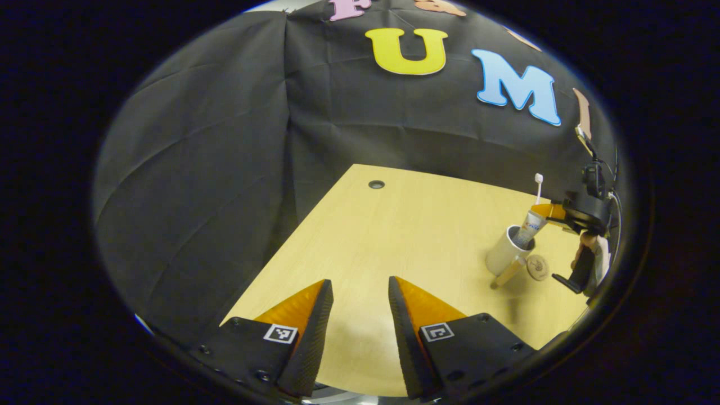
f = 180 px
- Please report the distance between the lens and the desktop near (394,236).
- 46 cm
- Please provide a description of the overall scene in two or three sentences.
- A wide-angle camera looks over a light wooden table set against black fabric decorated with large colourful letters. Two dark gripper fingers with orange parts and square markers extend from the bottom of the view. On the right, another robotic device with an orange tip is positioned at a pale cylindrical container.
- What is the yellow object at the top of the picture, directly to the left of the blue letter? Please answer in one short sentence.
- It is a large yellow letter U.
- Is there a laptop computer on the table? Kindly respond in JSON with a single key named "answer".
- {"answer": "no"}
